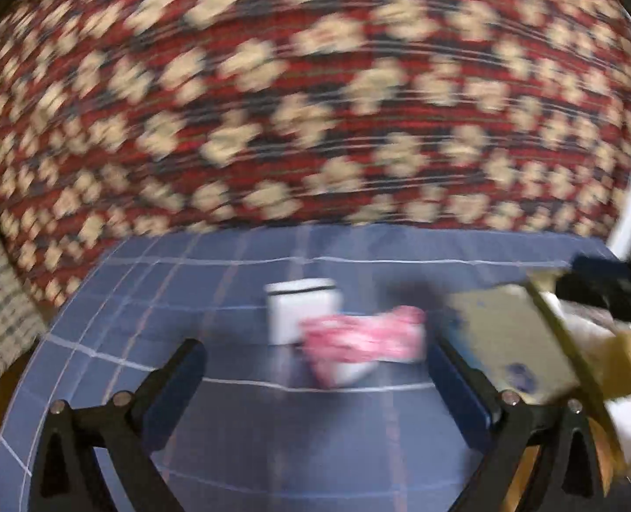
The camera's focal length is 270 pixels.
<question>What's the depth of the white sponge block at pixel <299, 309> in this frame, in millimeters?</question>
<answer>215 mm</answer>
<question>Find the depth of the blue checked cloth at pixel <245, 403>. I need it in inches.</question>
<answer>7.5 in</answer>
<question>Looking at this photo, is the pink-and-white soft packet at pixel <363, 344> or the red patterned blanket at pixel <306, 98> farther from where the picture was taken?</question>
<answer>the red patterned blanket</answer>
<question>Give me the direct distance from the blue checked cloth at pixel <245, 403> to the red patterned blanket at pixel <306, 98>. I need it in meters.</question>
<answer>0.343 m</answer>
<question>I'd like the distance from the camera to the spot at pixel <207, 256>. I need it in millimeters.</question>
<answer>375 mm</answer>
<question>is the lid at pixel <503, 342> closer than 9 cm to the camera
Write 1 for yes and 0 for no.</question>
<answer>0</answer>
